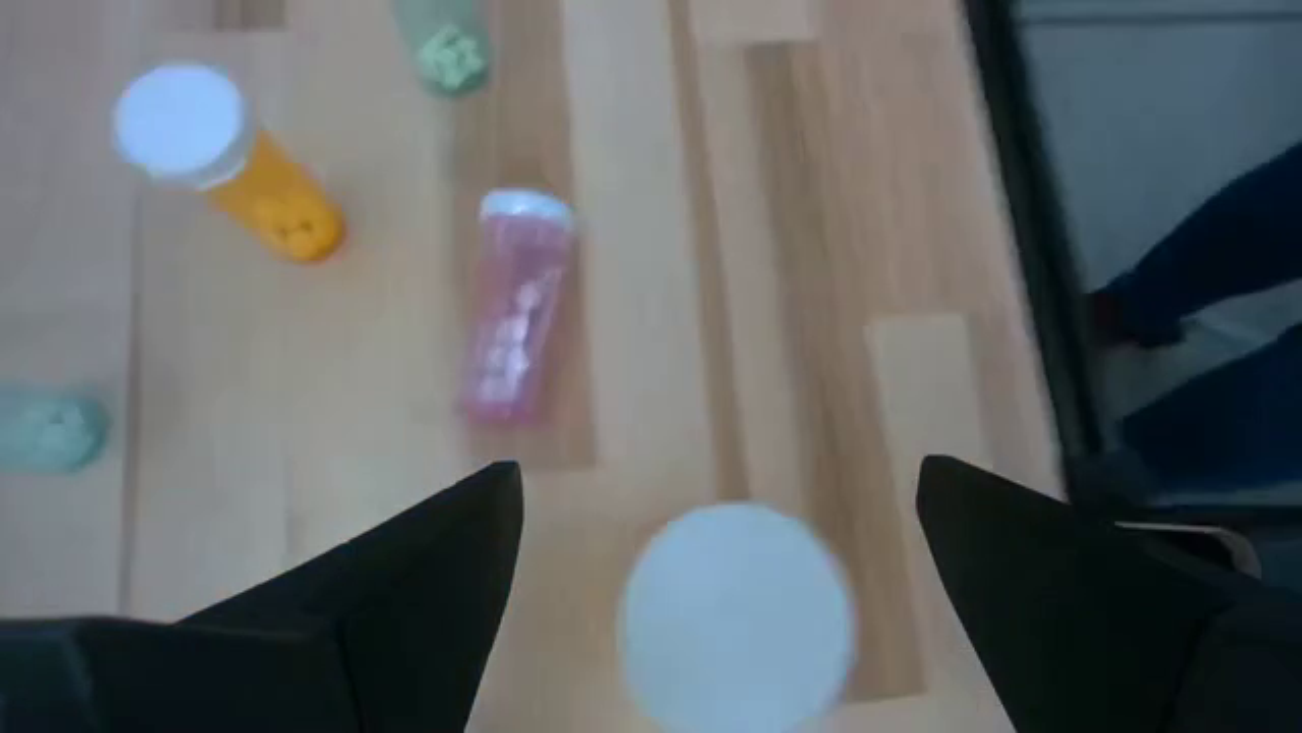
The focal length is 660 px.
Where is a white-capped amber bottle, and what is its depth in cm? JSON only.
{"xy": [192, 135], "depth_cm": 14.1}
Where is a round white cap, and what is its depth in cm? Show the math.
Position in the image: (739, 607)
Endpoints: (621, 617), (853, 617)
Size in pixels = 853 - 621 = 232 px
Physical size ≈ 4.4 cm
Distance = focal length * physical size / size in pixels = 660 * 4.4 / 232 = 12.5 cm
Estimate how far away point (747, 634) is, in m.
0.123
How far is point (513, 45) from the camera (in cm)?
21.9
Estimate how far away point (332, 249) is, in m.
0.200
